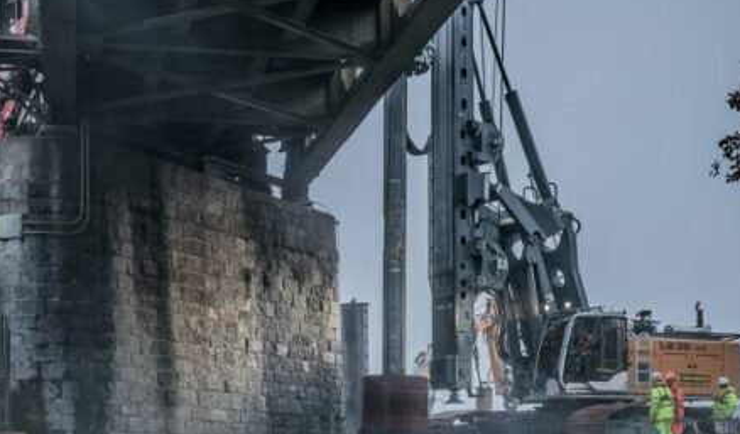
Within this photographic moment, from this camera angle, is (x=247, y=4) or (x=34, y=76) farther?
(x=34, y=76)

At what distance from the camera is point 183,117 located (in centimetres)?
2991

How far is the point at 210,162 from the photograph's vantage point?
32.8m

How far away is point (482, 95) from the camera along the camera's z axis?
1274 inches

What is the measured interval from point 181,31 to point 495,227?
26.0 feet

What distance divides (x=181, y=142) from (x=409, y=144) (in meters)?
7.77

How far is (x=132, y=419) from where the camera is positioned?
27937 millimetres

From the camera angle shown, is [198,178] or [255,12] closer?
[255,12]

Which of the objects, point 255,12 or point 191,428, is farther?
point 191,428

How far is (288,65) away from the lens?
29673 mm

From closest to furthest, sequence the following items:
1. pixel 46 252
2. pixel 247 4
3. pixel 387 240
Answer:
pixel 247 4, pixel 46 252, pixel 387 240

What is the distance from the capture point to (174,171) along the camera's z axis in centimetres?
3035

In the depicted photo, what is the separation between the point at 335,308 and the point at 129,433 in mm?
8867

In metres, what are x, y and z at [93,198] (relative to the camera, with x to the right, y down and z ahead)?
(-4.52, -0.30, 28.21)

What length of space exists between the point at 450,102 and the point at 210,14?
7.54 m

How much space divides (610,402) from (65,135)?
34.9 feet

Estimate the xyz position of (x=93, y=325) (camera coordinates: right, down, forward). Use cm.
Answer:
(-442, 173, 2763)

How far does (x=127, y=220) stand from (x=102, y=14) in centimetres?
531

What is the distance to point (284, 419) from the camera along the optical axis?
32931mm

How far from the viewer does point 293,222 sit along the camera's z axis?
34.4 metres

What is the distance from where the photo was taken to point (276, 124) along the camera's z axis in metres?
30.4

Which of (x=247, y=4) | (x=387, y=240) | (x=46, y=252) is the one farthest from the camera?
(x=387, y=240)

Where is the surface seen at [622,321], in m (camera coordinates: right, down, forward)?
(4.52, 1.87, 30.80)
